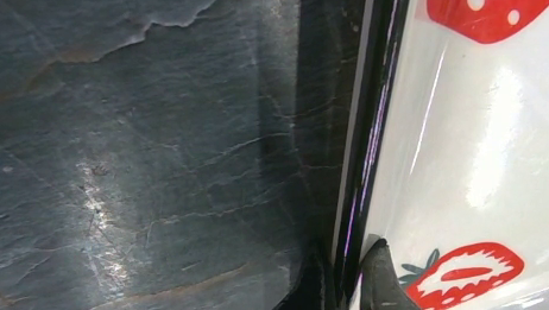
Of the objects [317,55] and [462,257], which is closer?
[317,55]

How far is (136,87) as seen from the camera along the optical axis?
0.316 feet

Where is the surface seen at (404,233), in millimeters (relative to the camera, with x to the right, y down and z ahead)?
(40, 24, 154)

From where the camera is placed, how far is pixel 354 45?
10.2 cm

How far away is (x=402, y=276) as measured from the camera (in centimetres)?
17.0

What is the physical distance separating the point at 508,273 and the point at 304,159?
0.420 feet

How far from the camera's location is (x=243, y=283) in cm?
14.9

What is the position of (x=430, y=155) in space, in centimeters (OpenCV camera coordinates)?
(4.2, 0.0, 13.4)

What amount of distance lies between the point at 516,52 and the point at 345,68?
0.045m

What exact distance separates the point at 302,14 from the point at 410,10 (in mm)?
22

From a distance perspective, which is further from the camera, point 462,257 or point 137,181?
point 462,257

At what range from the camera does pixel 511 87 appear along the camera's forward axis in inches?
4.91

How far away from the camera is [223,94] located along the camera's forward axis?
10.2 cm

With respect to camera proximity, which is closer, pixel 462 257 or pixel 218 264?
pixel 218 264

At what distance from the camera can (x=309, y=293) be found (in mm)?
102

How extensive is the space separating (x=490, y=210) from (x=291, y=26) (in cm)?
10.3

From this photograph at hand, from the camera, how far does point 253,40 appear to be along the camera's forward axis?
9.6 cm

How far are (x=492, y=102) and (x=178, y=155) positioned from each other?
78mm

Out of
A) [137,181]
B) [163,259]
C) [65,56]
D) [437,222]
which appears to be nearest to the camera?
[65,56]

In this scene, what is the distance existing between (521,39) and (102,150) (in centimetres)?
9.4

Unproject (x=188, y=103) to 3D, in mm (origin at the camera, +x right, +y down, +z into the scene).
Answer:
(-16, -9, 101)

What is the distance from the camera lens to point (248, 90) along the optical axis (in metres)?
0.103

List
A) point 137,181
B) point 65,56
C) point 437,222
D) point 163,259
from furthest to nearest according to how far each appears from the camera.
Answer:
point 437,222 → point 163,259 → point 137,181 → point 65,56
